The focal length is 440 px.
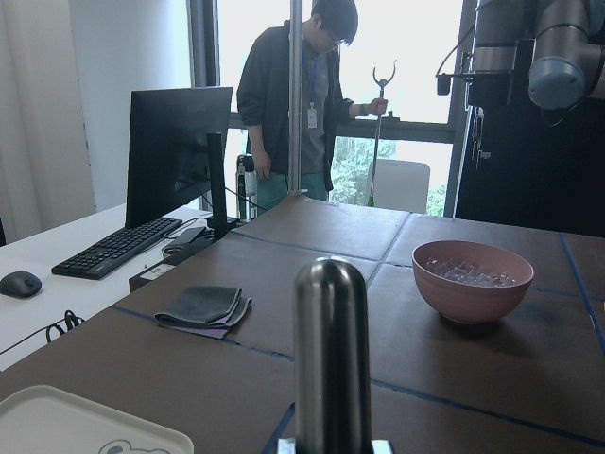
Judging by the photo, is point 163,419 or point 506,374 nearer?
point 163,419

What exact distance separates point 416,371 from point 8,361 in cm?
70.2

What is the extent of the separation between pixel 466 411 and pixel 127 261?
37.97 inches

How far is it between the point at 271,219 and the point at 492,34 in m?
0.72

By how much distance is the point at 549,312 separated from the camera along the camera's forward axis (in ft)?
2.56

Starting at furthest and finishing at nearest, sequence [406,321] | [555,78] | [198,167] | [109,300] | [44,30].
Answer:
[44,30]
[198,167]
[109,300]
[406,321]
[555,78]

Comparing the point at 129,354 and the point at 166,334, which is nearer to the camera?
the point at 129,354

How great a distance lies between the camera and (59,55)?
2.12 m

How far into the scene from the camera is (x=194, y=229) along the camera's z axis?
1374 millimetres

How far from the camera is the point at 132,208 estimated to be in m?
1.03

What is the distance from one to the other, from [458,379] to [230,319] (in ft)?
1.19

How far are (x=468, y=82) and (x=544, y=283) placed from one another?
0.43m

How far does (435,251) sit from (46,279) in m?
0.93

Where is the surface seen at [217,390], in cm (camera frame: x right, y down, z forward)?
(-11.3, 21.3, 58.4)

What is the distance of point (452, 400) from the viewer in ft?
1.87

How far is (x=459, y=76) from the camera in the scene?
799 millimetres

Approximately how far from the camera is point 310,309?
12.3 cm

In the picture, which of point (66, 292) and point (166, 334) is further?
point (66, 292)

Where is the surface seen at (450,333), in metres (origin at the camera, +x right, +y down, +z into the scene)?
(0.240, 0.169, 0.716)

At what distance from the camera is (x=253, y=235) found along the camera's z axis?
114.0 centimetres

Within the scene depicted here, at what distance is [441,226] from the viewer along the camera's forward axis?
3.977ft

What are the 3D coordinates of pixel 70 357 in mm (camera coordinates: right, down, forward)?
(-342, 188, 646)

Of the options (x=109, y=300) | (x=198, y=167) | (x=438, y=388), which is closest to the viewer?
(x=438, y=388)
